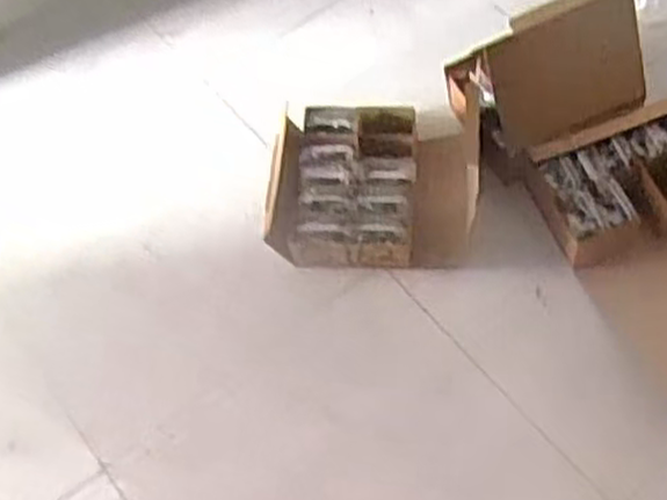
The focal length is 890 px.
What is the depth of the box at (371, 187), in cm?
141.1
